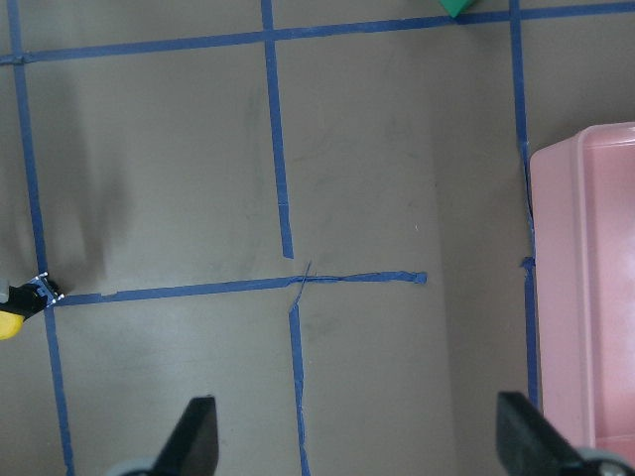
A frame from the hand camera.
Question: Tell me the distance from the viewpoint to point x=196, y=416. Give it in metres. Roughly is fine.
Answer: Roughly 0.13 m

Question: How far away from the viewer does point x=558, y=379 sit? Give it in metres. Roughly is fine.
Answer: Roughly 0.43 m

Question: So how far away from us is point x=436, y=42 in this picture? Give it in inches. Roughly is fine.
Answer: Roughly 17 in

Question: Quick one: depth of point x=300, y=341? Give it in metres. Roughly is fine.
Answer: Roughly 0.46 m

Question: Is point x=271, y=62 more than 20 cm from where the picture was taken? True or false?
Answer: True

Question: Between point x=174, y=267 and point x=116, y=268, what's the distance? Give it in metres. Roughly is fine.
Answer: Roughly 0.06 m

